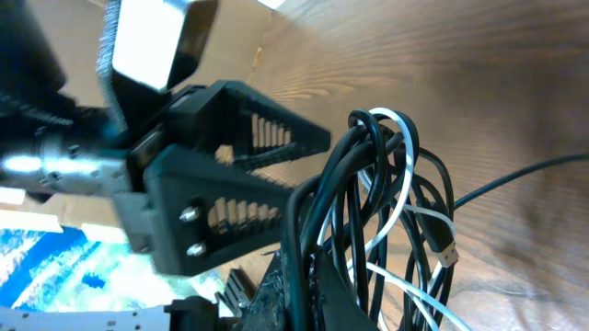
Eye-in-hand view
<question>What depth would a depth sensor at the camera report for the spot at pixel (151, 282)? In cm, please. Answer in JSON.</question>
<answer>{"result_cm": 91.2}</answer>
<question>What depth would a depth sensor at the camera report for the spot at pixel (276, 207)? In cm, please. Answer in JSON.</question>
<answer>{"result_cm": 13.1}</answer>
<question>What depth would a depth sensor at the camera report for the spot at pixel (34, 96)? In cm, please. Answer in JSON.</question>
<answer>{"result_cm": 15.6}</answer>
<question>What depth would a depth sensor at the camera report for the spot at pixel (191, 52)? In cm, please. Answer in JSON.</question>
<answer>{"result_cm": 13.8}</answer>
